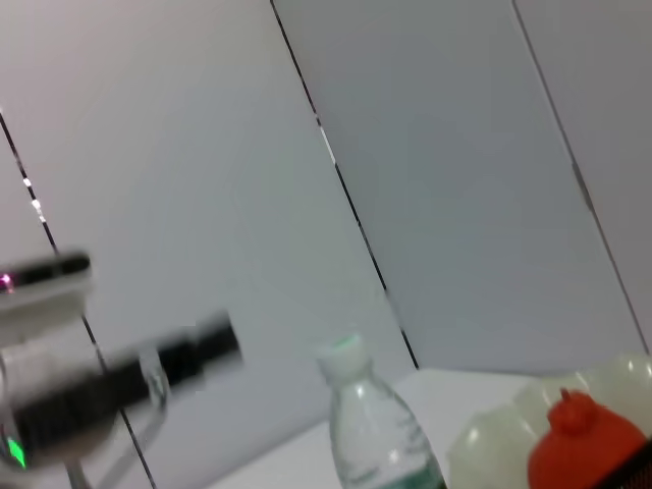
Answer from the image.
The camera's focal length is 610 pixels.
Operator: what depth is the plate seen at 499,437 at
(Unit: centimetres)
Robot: approx. 50.1 cm
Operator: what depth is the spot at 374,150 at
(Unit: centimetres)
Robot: approx. 85.0 cm
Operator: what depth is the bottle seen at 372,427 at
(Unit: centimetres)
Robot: approx. 36.8 cm
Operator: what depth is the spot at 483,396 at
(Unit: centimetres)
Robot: approx. 73.3 cm
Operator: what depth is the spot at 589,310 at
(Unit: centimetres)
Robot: approx. 63.6 cm
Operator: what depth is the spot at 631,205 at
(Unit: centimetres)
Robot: approx. 55.4 cm
